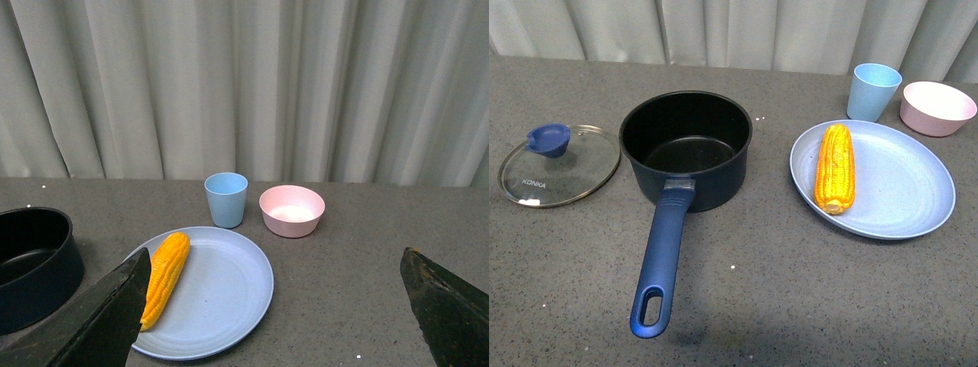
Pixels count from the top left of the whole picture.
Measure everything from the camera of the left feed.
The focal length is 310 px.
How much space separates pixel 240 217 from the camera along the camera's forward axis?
56.3 cm

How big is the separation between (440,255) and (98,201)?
2.153 feet

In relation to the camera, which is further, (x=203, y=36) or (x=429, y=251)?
(x=203, y=36)

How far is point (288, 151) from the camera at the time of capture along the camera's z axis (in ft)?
2.370

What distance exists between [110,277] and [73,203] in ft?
2.108

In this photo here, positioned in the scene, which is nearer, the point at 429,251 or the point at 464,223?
the point at 429,251

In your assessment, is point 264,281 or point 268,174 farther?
point 268,174

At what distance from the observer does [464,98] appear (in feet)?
2.069

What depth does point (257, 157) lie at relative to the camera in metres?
0.708

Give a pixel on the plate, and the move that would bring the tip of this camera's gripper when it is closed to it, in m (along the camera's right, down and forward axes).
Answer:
[222, 294], offset (-0.039, 0.128, 0.327)

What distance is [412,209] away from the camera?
0.626 meters

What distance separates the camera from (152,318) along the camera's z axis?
36.7 centimetres

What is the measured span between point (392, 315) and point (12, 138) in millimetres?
801

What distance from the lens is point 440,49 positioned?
56.6cm

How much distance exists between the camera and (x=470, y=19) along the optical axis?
541 millimetres

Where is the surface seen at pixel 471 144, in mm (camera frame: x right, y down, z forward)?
(494, -92, 655)

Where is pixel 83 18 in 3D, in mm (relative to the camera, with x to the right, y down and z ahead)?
(-300, -315, 561)

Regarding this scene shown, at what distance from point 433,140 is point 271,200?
39.3cm
